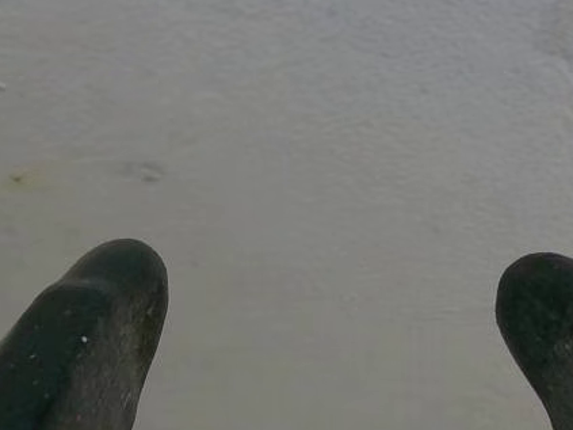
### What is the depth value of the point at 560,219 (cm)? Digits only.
33.1

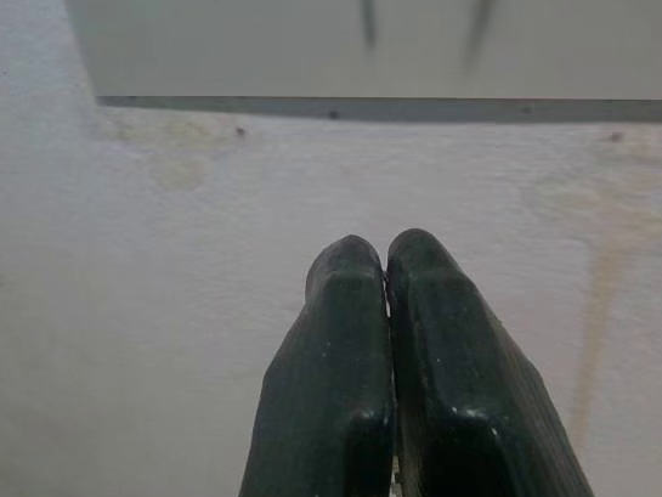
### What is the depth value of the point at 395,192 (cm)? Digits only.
22.6

